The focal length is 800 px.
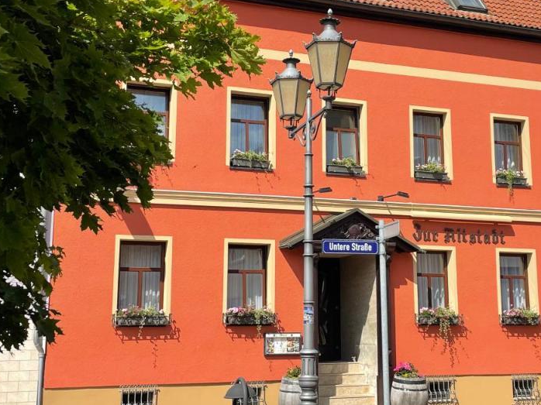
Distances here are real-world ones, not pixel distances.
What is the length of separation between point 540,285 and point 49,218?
33.4ft

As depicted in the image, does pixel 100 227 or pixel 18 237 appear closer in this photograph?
pixel 18 237

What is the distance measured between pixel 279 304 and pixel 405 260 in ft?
9.40

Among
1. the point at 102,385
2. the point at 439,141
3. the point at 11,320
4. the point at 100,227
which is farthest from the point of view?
the point at 439,141

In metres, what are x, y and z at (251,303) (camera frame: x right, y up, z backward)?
(-0.35, -1.92, -15.24)

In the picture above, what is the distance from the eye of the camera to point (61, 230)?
14204 millimetres

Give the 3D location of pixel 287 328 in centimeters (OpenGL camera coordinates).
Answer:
(34, -239, -1521)

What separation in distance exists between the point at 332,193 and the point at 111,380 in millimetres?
5427

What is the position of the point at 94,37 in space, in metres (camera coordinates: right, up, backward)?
(-1.13, 1.07, -5.16)

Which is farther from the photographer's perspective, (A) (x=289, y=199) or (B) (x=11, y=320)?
(A) (x=289, y=199)

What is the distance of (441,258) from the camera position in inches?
654

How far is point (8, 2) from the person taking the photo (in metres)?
3.99

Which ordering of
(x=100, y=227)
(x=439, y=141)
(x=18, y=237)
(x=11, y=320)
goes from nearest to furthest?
(x=18, y=237), (x=11, y=320), (x=100, y=227), (x=439, y=141)

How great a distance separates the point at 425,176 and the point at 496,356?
13.2 feet

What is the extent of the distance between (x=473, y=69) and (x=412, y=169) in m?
2.90

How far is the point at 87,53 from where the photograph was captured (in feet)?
14.8

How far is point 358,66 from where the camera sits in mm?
16449

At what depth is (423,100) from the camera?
55.2ft

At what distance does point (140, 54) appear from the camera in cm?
625

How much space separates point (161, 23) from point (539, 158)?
12.9 meters

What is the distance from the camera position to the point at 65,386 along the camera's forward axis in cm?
1382

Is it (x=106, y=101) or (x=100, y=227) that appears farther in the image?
(x=100, y=227)

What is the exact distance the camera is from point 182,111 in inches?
593
